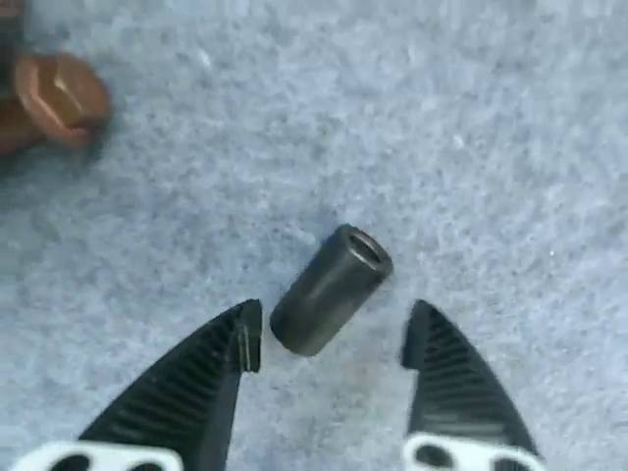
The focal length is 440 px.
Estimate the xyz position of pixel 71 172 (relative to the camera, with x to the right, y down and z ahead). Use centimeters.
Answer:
(-6.4, -1.6, 11.4)

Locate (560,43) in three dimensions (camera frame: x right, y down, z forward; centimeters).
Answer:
(5.2, -4.2, 9.7)

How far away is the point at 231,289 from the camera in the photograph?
0.13 m

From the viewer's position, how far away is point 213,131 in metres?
0.11

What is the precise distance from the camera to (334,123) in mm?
106

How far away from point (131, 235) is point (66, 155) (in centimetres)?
2.6

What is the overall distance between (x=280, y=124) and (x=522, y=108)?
2.24 inches

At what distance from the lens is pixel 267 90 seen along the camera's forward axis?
103 millimetres

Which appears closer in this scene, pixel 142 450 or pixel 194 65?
pixel 142 450

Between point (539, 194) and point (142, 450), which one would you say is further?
point (539, 194)

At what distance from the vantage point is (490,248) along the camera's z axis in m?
0.12

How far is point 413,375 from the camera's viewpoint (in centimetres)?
14.3

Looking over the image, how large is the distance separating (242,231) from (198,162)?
0.071 feet

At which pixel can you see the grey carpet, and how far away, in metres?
(491,118), 0.105 metres

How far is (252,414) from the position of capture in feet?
0.50

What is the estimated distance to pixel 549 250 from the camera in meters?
0.12

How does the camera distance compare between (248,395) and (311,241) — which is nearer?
(311,241)

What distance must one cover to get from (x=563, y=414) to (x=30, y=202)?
0.17 m
